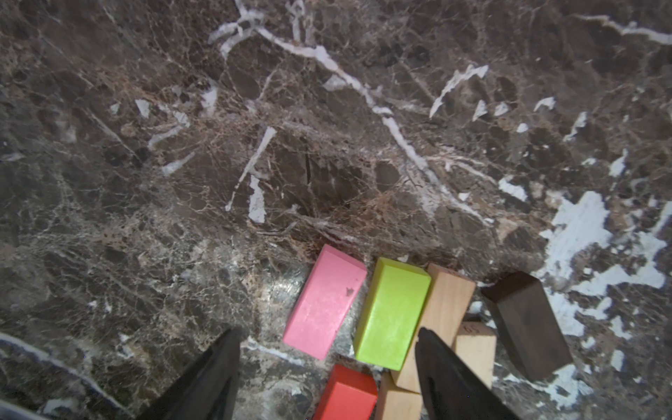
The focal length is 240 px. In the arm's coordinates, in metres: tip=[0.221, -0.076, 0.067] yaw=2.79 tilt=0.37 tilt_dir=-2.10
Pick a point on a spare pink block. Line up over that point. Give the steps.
Spare pink block: pixel (323, 301)
Going straight down, the gripper lands at: (323, 291)
Error right in the picture ≈ 0.000 m
Error up in the picture ≈ -0.006 m
Picture right, in the arm's axes = (cos(yaw), sin(yaw)) = (cos(2.79), sin(2.79)) = (-0.939, 0.344)
Picture up, in the arm's axes = (-sin(yaw), cos(yaw)) = (-0.344, -0.939)
Move = error right × picture right + error up × picture up = 0.000 × (-0.939, 0.344) + (-0.006) × (-0.344, -0.939) = (0.002, 0.006) m
Goal = tip + move = (0.221, -0.076) + (0.002, 0.006) = (0.223, -0.070) m
Distance to move = √(0.002² + 0.006²) = 0.006 m
Lined up to begin with (within 0.02 m)? 0.006 < 0.02, so yes
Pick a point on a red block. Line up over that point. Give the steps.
Red block: pixel (345, 396)
Going straight down, the gripper lands at: (323, 291)
Error right in the picture ≈ 0.015 m
Error up in the picture ≈ -0.066 m
Picture right, in the arm's axes = (cos(yaw), sin(yaw)) = (cos(2.79), sin(2.79)) = (-0.939, 0.344)
Picture up, in the arm's axes = (-sin(yaw), cos(yaw)) = (-0.344, -0.939)
Move = error right × picture right + error up × picture up = 0.015 × (-0.939, 0.344) + (-0.066) × (-0.344, -0.939) = (0.009, 0.067) m
Goal = tip + move = (0.221, -0.076) + (0.009, 0.067) = (0.230, -0.009) m
Distance to move = √(0.009² + 0.067²) = 0.068 m
Lined up to begin with (within 0.02 m)? 0.068 ≥ 0.02, so no
